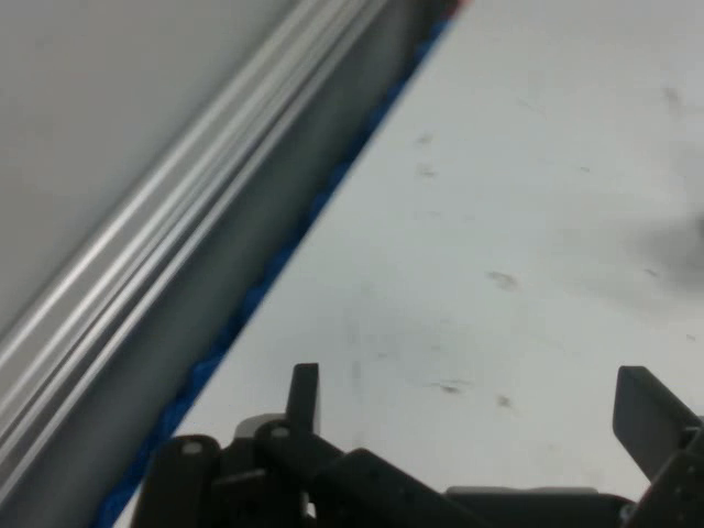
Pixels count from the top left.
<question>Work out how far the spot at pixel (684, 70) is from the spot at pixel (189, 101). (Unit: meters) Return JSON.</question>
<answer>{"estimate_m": 0.427}</answer>
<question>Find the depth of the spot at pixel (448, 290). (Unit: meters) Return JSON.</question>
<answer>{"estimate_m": 0.485}</answer>
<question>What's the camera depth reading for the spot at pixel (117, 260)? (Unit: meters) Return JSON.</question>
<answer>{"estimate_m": 0.472}</answer>
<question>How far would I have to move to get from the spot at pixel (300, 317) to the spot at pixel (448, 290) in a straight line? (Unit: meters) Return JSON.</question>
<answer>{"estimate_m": 0.109}</answer>
